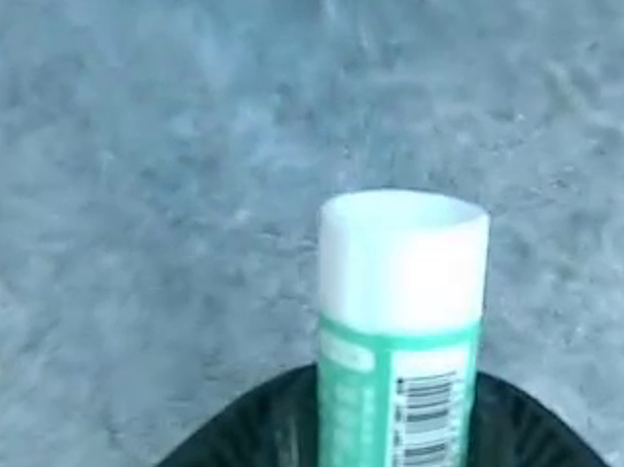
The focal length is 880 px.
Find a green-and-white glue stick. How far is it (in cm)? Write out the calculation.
Location: (398, 325)
Endpoints: (321, 441), (464, 444)
Size in pixels = sqrt((464 - 321)**2 + (444 - 441)**2) = 143 px
True size ~ 1.9 cm
Depth = focal length * true size / size in pixels = 880 * 1.9 / 143 = 11.7 cm
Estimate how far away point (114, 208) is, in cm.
16.4
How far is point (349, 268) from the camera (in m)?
0.113
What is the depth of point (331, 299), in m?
0.117
